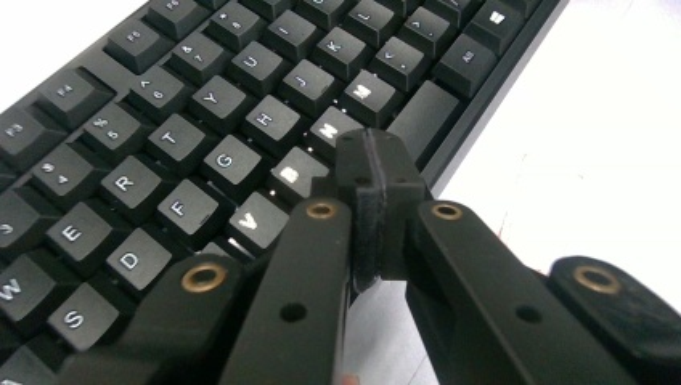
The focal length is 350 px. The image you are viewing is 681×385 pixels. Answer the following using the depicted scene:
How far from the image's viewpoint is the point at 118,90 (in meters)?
0.119

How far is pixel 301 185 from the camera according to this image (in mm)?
105

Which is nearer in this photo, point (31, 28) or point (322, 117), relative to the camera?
point (322, 117)

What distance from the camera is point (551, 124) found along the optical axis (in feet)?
0.446

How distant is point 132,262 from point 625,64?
20.1 centimetres

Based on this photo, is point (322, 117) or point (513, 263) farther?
point (322, 117)

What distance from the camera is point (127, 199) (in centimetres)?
10.2

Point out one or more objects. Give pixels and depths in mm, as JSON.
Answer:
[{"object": "keyboard", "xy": [177, 121], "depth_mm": 112}]

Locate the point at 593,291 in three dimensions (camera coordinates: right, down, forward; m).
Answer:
(0.044, 0.017, 0.059)

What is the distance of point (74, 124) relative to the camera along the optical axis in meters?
0.113

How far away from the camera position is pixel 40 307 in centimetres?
9.2

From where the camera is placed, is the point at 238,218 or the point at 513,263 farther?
the point at 238,218

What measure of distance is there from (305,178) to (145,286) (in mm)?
53

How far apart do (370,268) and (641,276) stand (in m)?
0.096

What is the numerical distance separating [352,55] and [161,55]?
6.9cm

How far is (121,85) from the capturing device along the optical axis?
0.120 m

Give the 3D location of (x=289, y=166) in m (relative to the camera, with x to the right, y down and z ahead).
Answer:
(-0.015, -0.008, 0.107)

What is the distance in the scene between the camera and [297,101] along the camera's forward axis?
0.118 metres
